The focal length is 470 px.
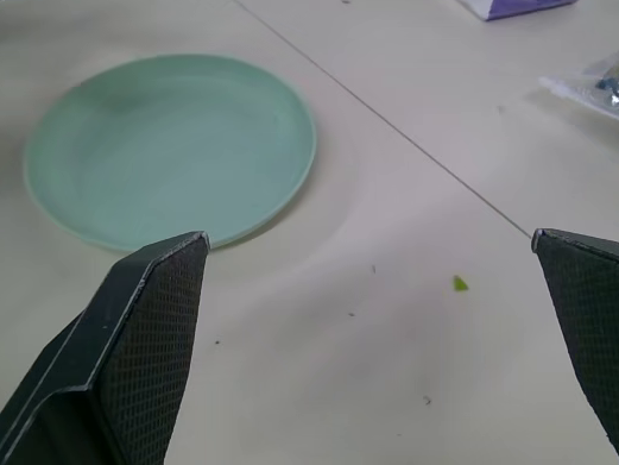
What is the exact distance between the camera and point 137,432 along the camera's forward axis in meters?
0.067

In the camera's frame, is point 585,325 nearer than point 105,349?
No

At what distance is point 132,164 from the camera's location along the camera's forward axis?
1.080 ft

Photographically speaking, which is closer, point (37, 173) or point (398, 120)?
point (37, 173)

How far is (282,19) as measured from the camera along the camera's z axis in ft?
1.549

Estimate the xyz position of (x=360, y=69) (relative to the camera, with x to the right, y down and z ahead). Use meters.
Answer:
(0.047, -0.150, 0.428)

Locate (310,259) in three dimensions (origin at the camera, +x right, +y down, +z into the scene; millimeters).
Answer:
(1, 17, 294)

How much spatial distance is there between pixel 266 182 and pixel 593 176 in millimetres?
252

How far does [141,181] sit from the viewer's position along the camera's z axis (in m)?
0.320

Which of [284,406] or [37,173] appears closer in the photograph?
[284,406]

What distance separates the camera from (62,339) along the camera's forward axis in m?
0.063

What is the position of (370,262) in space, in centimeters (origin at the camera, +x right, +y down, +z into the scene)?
(3.8, 1.8, 29.7)

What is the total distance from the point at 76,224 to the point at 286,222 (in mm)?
133

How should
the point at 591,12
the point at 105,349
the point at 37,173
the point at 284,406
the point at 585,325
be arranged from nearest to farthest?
1. the point at 105,349
2. the point at 585,325
3. the point at 284,406
4. the point at 37,173
5. the point at 591,12

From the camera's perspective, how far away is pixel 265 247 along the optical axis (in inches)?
11.68

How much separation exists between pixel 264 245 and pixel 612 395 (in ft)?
0.765

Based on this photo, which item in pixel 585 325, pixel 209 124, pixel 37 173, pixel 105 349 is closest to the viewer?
pixel 105 349

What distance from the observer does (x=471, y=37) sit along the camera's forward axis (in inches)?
18.88

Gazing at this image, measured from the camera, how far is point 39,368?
0.198 ft

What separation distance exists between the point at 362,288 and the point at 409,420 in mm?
79

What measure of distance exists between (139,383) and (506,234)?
301mm

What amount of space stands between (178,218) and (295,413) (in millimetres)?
142

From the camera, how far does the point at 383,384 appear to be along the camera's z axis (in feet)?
0.815
